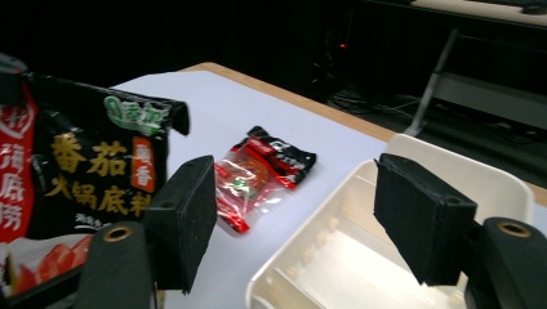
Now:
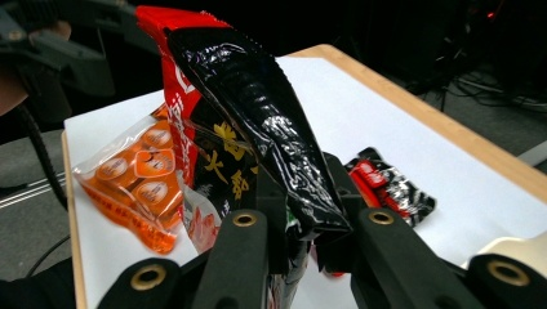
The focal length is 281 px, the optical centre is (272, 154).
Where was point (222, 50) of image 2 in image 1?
moved
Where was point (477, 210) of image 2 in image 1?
[350, 159]
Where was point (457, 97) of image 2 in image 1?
hidden
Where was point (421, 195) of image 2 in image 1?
[304, 154]
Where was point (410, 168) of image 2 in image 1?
[294, 138]
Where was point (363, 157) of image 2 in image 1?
[251, 136]
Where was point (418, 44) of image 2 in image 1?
[295, 70]
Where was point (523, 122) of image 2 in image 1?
[385, 123]
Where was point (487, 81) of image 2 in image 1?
[353, 96]
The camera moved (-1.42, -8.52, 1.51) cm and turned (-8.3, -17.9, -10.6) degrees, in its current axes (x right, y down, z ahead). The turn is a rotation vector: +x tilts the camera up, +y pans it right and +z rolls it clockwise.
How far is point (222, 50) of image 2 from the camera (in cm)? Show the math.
Match in image 1: it moved, so can't triangulate
Depth: about 9.6 cm
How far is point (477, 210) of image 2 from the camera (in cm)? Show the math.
Match in image 1: (350, 159)
Lens distortion: small
Corrected for the turn = (350, 159) rotated by (8.3, 17.9, 10.6) degrees = (459, 141)
Parallax in y = 141 - 210 = -69 px
Pixels from centre = 141 - 154 = -13 px
Depth = (focal length * move down - pixels from centre * move ahead) / parallax = (281 * (-8.52) - (-13) * 1.51) / (-69) = (-2394.12 - (-19.63)) / (-69) = -2374.49 / (-69) = 34.4 cm
